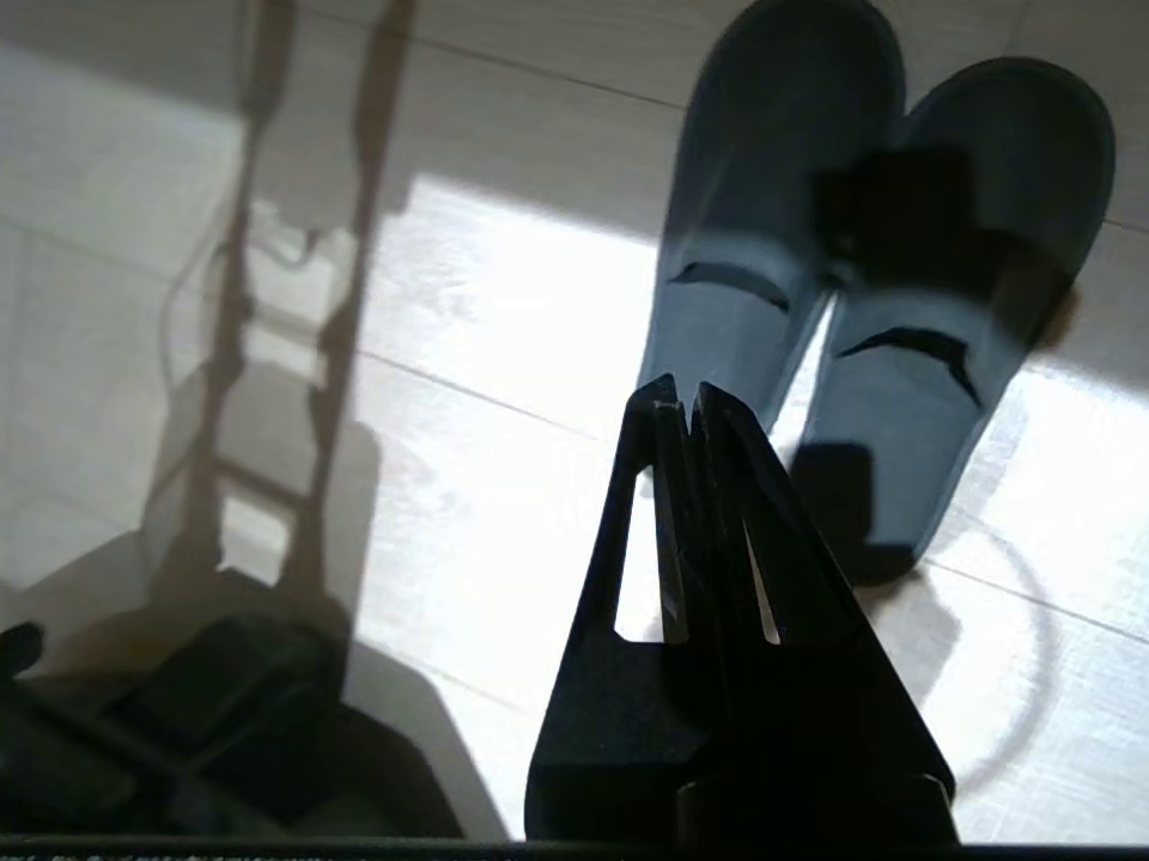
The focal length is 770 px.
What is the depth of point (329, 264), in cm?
50.3
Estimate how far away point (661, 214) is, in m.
0.439
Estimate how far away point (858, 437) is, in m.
0.402
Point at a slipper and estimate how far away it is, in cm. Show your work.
Location: (983, 199)
Edges: (851, 265), (1022, 361)
Size in the image = sqrt((1022 - 851)^2 + (361 - 265)^2) = 196 px
Real size: about 9.5 cm
Distance = focal length * real size / size in the image = 770 * 9.5 / 196 = 37.3 cm
